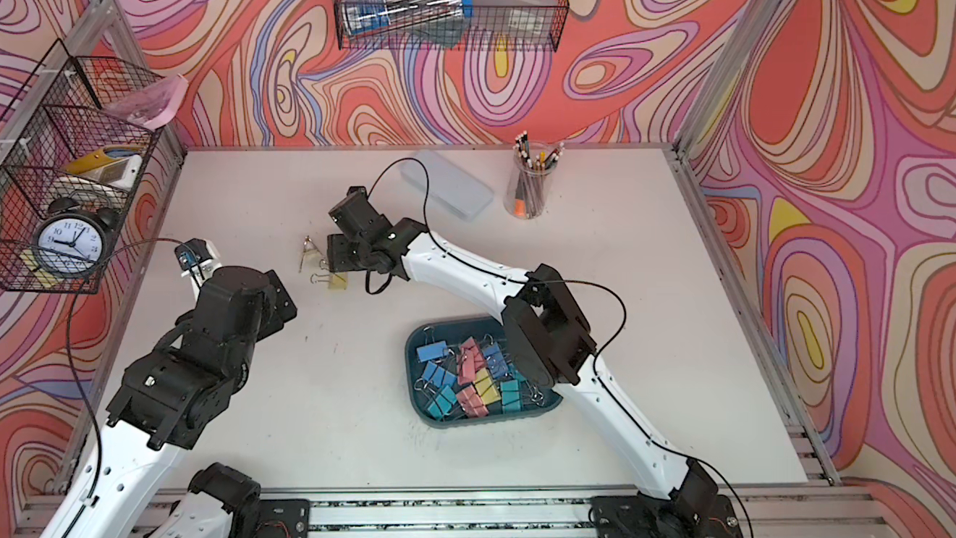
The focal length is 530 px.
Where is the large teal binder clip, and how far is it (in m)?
(509, 392), 0.857 m
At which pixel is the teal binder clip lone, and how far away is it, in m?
(442, 404), 0.841 m
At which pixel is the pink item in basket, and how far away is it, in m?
(152, 103), 0.789 m
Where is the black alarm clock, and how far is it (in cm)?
(70, 241), 68.7 cm
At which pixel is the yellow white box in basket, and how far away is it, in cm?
(118, 164), 75.9 cm
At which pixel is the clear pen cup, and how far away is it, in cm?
(530, 176), 101.5 cm
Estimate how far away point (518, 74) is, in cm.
112.7
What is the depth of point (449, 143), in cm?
126.6
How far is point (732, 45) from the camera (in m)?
1.050
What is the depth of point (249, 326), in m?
0.536
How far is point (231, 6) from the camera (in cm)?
99.7
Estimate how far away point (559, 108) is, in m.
1.197
